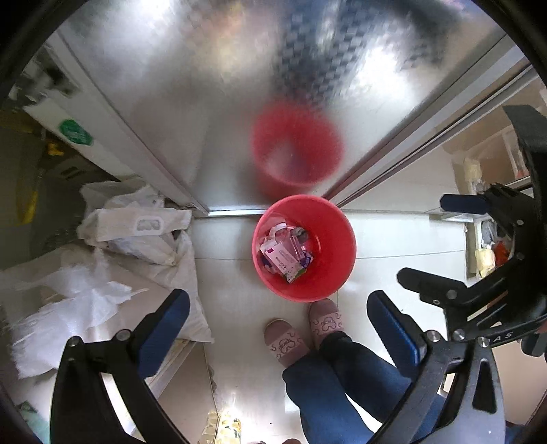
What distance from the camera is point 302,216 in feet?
1.717

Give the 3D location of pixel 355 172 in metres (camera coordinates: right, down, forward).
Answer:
(0.144, -0.102, 0.351)

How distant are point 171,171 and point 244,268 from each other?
38.2 centimetres

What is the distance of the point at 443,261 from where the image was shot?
28.25 inches

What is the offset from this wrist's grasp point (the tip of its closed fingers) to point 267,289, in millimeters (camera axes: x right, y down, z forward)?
(-26, 146, 477)

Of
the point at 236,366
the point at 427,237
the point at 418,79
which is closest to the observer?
the point at 418,79

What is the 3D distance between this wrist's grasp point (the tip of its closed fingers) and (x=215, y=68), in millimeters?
163

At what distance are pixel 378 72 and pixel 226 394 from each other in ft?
2.775

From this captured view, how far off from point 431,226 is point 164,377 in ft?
3.428

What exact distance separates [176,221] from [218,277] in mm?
233

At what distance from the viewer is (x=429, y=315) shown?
26.62 inches

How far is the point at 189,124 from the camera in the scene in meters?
0.190

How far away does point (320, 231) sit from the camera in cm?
53.1

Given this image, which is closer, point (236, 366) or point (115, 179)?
point (115, 179)

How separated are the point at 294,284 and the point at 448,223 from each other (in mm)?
831

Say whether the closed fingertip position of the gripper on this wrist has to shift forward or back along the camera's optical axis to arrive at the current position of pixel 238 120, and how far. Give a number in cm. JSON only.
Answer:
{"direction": "forward", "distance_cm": 6.6}

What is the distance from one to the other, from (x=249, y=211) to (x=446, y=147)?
53.3 centimetres

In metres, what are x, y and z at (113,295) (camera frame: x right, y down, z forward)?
(-0.252, 0.102, 0.237)

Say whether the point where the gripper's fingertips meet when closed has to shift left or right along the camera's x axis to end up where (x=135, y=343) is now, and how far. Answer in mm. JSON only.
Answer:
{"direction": "left", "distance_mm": 62}

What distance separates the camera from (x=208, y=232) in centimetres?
61.0

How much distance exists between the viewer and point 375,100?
15.7 cm

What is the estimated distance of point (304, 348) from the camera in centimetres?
51.2

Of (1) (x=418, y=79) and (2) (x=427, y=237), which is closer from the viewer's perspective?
(1) (x=418, y=79)

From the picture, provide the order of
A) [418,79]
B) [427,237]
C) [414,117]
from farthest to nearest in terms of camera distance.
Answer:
[427,237], [414,117], [418,79]

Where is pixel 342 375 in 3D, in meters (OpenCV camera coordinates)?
(0.151, 0.334, 0.374)

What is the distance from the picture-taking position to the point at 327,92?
0.156 metres
